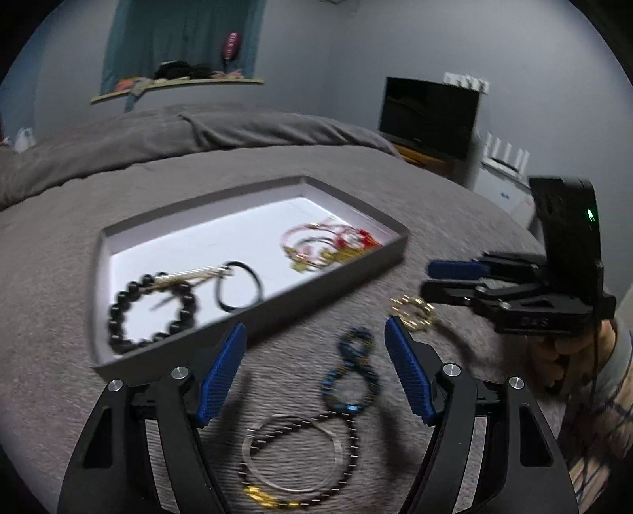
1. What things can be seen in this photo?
There are bracelets, a hair clip, a shallow tray, a bed with a grey cover, grippers with blue pads, a television, a white router and a curtained window.
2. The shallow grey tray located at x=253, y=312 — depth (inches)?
Roughly 5.5 in
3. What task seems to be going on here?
Sorting jewellery into a tray
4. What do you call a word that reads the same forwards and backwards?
A word that reads the same in both directions is called a palindrome.
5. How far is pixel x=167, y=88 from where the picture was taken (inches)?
Roughly 54.7 in
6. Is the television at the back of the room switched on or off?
The television looks switched off, as its screen is dark.
